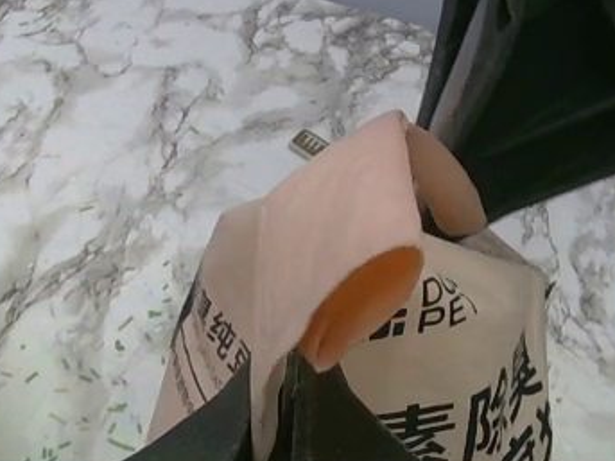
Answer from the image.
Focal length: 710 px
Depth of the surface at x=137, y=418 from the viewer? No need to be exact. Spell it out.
Fifteen inches
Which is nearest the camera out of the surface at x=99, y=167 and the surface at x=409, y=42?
The surface at x=99, y=167
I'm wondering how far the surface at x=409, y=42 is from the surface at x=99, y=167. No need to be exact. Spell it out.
Thirteen inches
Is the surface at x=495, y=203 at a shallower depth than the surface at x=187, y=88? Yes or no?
Yes
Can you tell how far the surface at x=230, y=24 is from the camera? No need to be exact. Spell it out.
Twenty-six inches
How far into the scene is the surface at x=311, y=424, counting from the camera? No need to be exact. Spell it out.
Four inches
